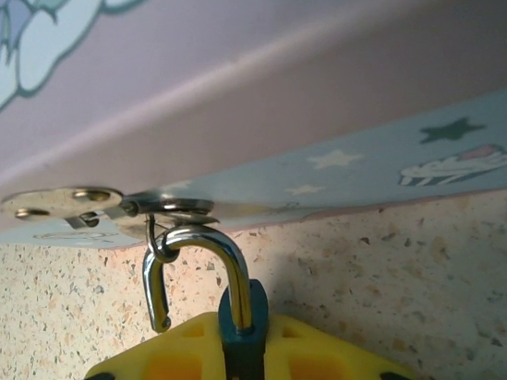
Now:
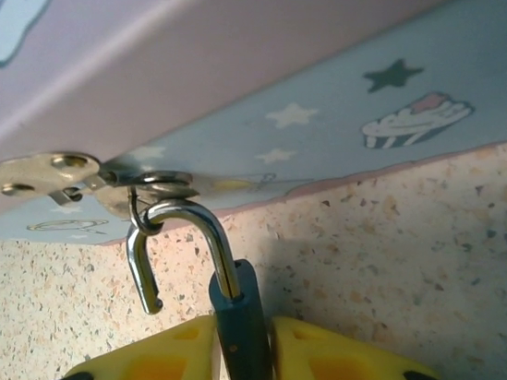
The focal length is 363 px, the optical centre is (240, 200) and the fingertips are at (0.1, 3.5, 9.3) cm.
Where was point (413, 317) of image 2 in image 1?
[465, 373]
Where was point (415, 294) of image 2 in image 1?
[467, 347]
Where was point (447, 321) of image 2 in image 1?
[504, 379]
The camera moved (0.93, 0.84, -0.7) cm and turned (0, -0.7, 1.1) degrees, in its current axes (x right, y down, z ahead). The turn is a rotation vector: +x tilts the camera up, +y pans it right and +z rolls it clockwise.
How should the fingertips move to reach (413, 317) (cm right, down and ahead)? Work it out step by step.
Match in image 1: (465, 373)
Lens distortion: small
Corrected for the turn = (465, 373) rotated by (0, 0.7, -1.1) degrees = (475, 370)
Shift in x = 475 − 413 = 62 px
Pixels from centre = 475 − 240 = 235 px
Depth = (focal length × move right − pixels from centre × move ahead) ÷ shift = (363 × 0.93 − 235 × (-0.7)) ÷ 62 = (337.59 − (-164.5)) ÷ 62 = 502.09 ÷ 62 = 8.1 cm
Right of the camera = (x − centre x) × depth ÷ focal length = (413 − 240) × 8.1 ÷ 363 = 3.9 cm
Down from the camera = (y − centre y) × depth ÷ focal length = (317 − 200) × 8.1 ÷ 363 = 2.6 cm
Offset = (right, down, depth) − fingertips = (3.9, 2.6, 8.1) − (0.1, 3.5, 9.3) = (3.8, -0.9, -1.2) cm
Would closing now pinch that exact spot? maybe
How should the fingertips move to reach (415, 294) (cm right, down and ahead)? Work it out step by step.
Match in image 1: (467, 347)
Lens distortion: small
Corrected for the turn = (467, 347) rotated by (0, 0.7, -1.1) degrees = (476, 344)
Shift in x = 476 − 415 = 61 px
Pixels from centre = 476 − 240 = 236 px
Depth = (focal length × move right − pixels from centre × move ahead) ÷ shift = (363 × 0.93 − 236 × (-0.7)) ÷ 61 = (337.59 − (-165.2)) ÷ 61 = 502.79 ÷ 61 = 8.2 cm
Right of the camera = (x − centre x) × depth ÷ focal length = (415 − 240) × 8.2 ÷ 363 = 4.0 cm
Down from the camera = (y − centre y) × depth ÷ focal length = (294 − 200) × 8.2 ÷ 363 = 2.1 cm
Offset = (right, down, depth) − fingertips = (4.0, 2.1, 8.2) − (0.1, 3.5, 9.3) = (3.9, -1.4, -1.1) cm
Would closing now pinch that exact spot? maybe
